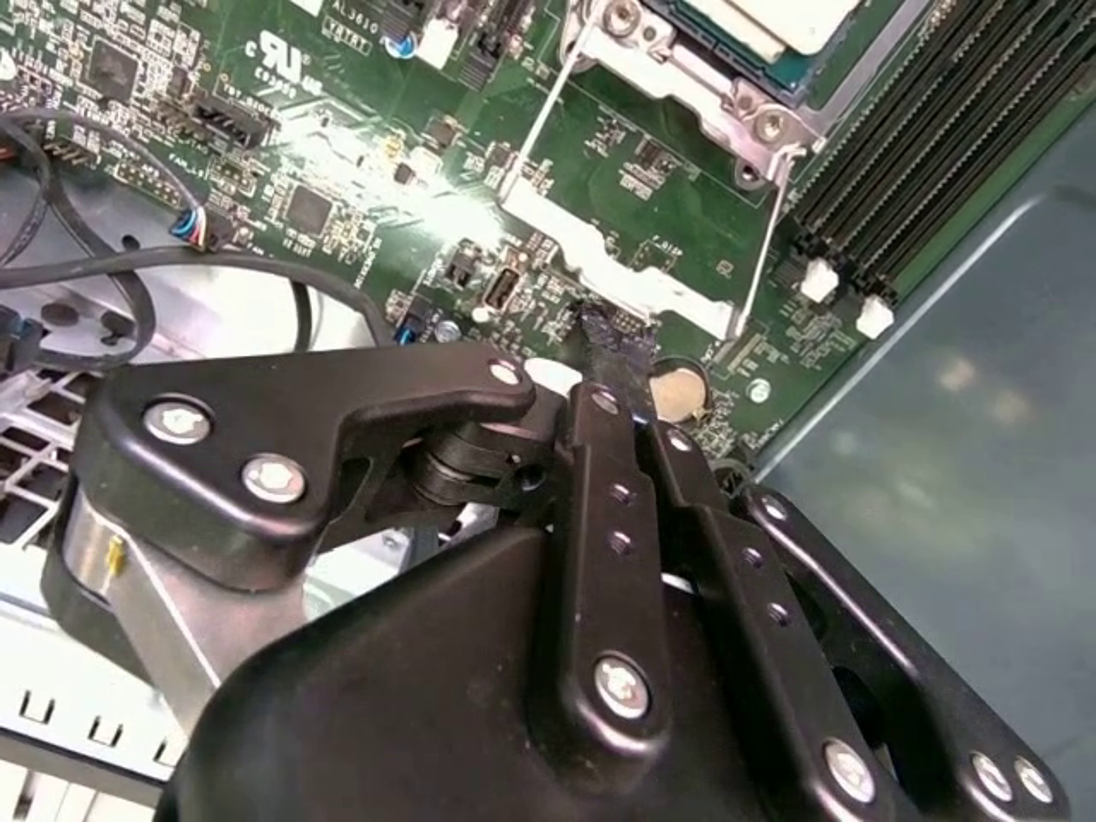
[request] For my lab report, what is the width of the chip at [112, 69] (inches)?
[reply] 0.5
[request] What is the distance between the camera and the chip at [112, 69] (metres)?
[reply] 0.176
